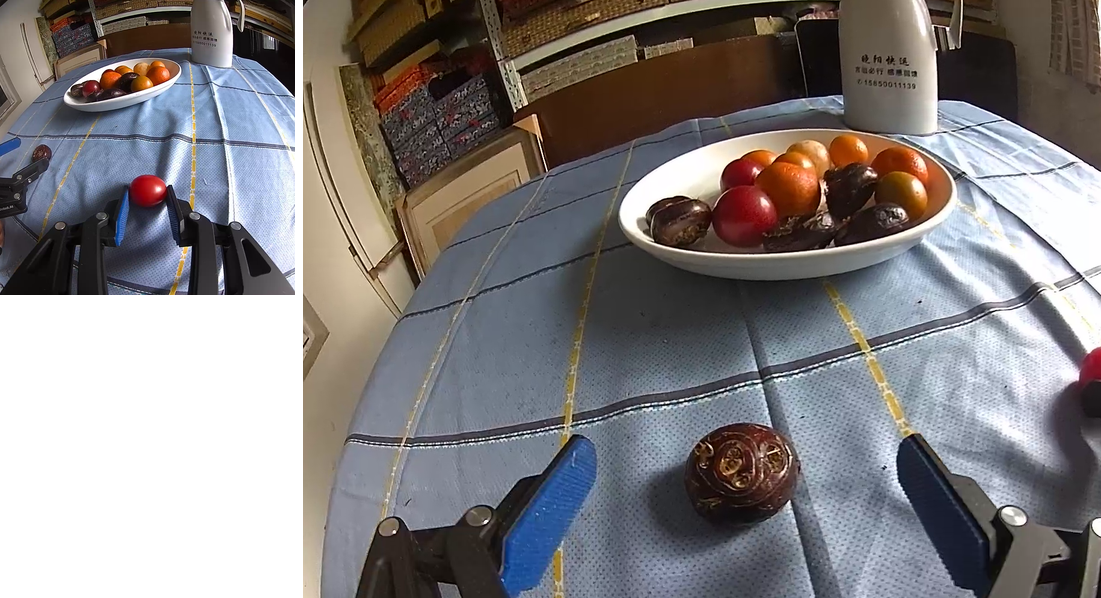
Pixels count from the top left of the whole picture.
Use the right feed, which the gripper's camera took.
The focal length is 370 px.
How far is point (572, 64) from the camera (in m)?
0.853
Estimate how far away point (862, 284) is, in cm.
21.1
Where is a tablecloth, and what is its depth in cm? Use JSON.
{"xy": [690, 324], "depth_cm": 21.1}
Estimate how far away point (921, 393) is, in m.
0.154
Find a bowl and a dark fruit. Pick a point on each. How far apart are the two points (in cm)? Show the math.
Bowl: at (782, 262), depth: about 17.7 cm
Dark fruit: at (741, 471), depth: about 12.2 cm
Gap across the image: about 8.5 cm
Depth gap = 17.7 - 12.2 = 5.5 cm
Straight-line distance = sqrt(gap across the image^2 + depth gap^2) = sqrt(8.5^2 + 5.5^2) = 10.1 cm
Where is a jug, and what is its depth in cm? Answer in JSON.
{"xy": [888, 55], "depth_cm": 33.6}
